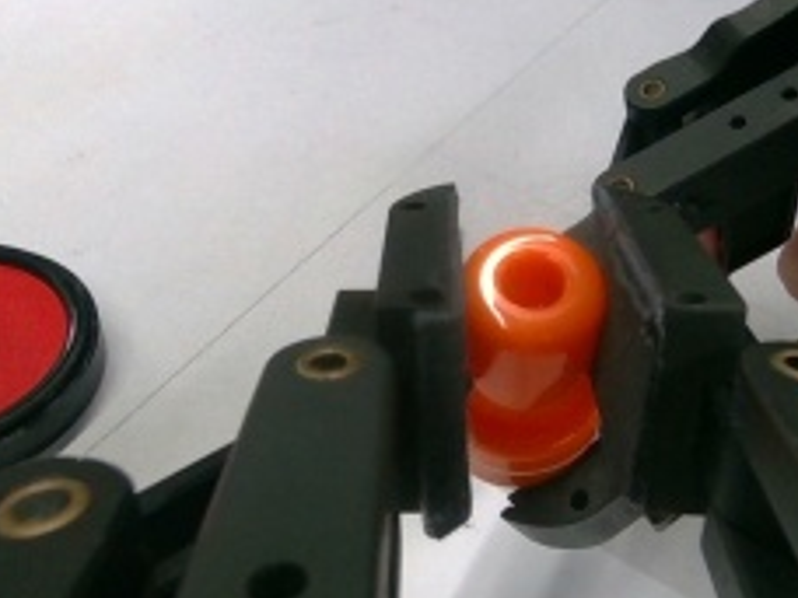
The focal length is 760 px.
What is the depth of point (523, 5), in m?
0.368
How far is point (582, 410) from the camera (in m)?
0.102
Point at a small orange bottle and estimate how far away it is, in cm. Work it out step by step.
Pixel: (537, 285)
Edge pixels: (535, 229), (535, 480)
Size in pixels = 480 - 229 = 251 px
Actual size: about 3.4 cm
Depth = focal length * actual size / size in pixels = 760 * 3.4 / 251 = 10.3 cm
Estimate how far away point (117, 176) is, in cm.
24.4
